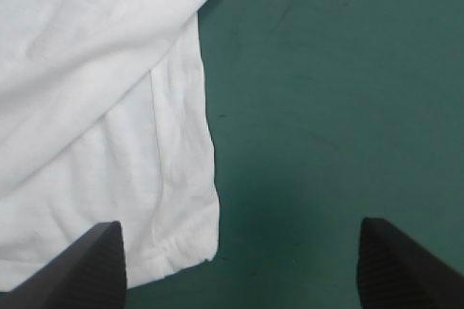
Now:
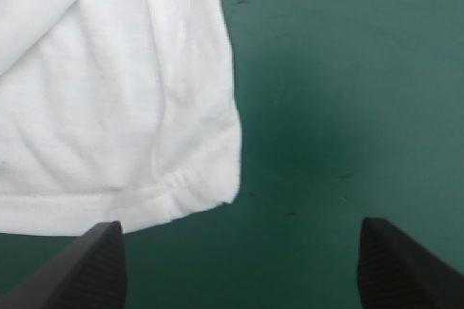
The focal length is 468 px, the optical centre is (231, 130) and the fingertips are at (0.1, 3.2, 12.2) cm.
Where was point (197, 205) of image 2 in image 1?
[185, 263]
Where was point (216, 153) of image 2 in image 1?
[201, 223]
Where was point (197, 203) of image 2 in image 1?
[185, 261]
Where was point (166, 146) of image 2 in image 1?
[163, 218]
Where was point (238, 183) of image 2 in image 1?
[216, 246]
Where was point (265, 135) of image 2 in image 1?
[236, 212]
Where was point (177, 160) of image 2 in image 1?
[171, 228]
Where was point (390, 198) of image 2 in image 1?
[330, 262]
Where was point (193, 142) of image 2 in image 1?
[184, 214]
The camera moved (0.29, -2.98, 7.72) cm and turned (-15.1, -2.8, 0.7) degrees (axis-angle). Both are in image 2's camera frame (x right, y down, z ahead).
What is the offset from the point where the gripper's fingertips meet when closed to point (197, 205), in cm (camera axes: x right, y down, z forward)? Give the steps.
Same point in image 1: (185, 263)
Lens distortion: small
Corrected for the turn = (185, 263) rotated by (15.1, 2.8, -0.7) degrees = (210, 136)
Disparity in y = 136 - 205 = -69 px
Pixels from centre = 136 - 130 = 6 px
Depth = (focal length * move down - pixels from centre * move ahead) / disparity = (468 * (-2.98) - 6 * 7.72) / (-69) = (-1394.64 - 46.32) / (-69) = -1440.96 / (-69) = 20.9 cm
Right of the camera = (x - centre x) * depth / focal length = (197 - 231) * 20.9 / 468 = -1.5 cm
Down from the camera = (y - centre y) * depth / focal length = (205 - 130) * 20.9 / 468 = 3.3 cm
From the fingertips = (right, down, depth) - fingertips = (-1.5, 3.3, 20.9) - (0.1, 3.2, 12.2) = (-1.6, 0.1, 8.7) cm
Would closing now pinch that exact spot? no
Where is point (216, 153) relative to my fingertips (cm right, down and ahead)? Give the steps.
Same point in image 1: (201, 223)
Lens distortion: small
Corrected for the turn = (201, 223) rotated by (15.1, 2.8, -0.7) degrees = (225, 99)
Disparity in y = 99 - 153 = -54 px
Pixels from centre = 99 - 130 = -31 px
Depth = (focal length * move down - pixels from centre * move ahead) / disparity = (468 * (-2.98) - (-31) * 7.72) / (-54) = (-1394.64 - (-239.32)) / (-54) = -1155.32 / (-54) = 21.4 cm
Right of the camera = (x - centre x) * depth / focal length = (216 - 231) * 21.4 / 468 = -0.7 cm
Down from the camera = (y - centre y) * depth / focal length = (153 - 130) * 21.4 / 468 = 1.1 cm
From the fingertips = (right, down, depth) - fingertips = (-0.7, 1.1, 21.4) - (0.1, 3.2, 12.2) = (-0.8, -2.1, 9.2) cm
Would closing now pinch that exact spot? no
